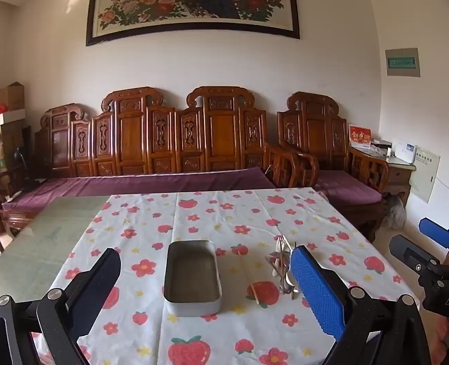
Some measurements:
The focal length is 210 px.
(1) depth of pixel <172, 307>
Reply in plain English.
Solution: The depth of pixel <172, 307> is 36 cm.
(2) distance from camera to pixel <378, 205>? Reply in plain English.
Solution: The range from the camera to pixel <378, 205> is 120 cm.
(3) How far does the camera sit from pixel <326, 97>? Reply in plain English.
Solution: By my estimate, pixel <326, 97> is 160 cm from the camera.
